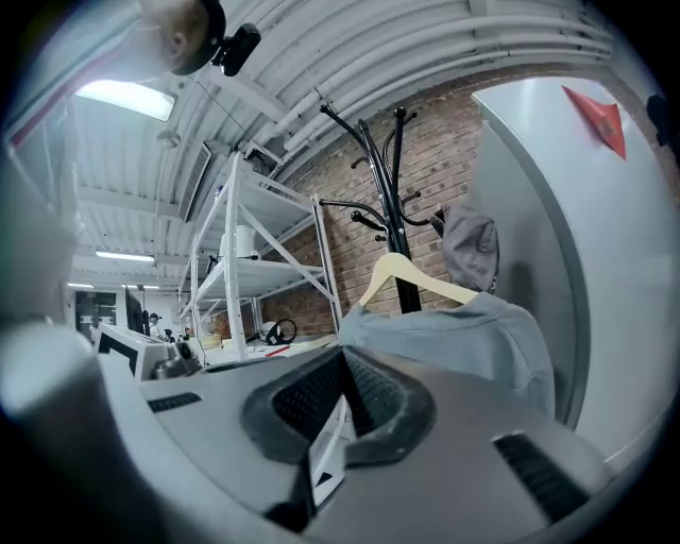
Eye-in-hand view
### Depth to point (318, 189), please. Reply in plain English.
Estimated at 1.268 metres.

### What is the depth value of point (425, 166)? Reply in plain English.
Roughly 0.802 metres from the viewpoint.

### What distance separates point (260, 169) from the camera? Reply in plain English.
Estimated at 1.455 metres.

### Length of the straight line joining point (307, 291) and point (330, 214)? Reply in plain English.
Roughly 0.630 metres in a straight line.

